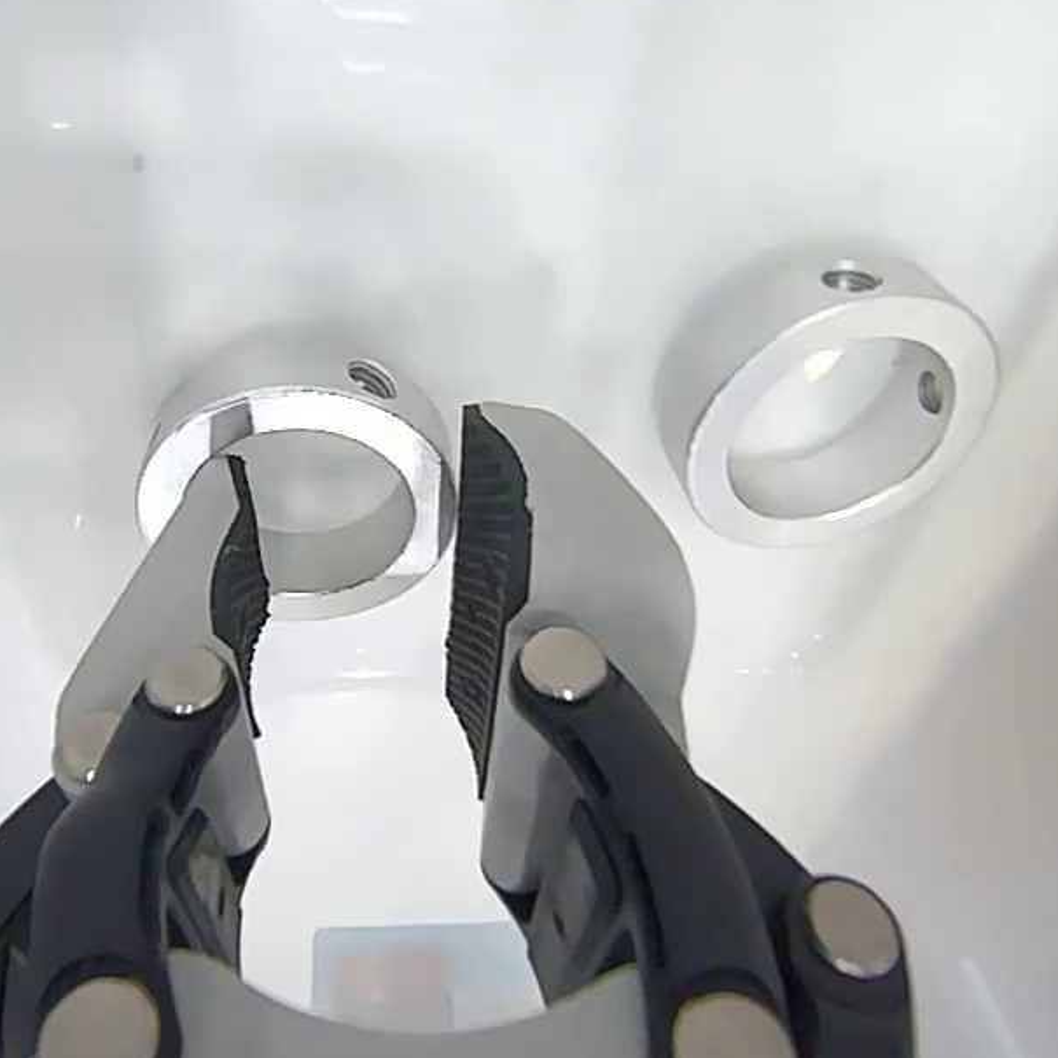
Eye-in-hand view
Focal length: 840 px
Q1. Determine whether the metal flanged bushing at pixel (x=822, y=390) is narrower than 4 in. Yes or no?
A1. Yes

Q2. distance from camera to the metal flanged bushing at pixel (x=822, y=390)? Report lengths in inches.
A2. 5.6 in

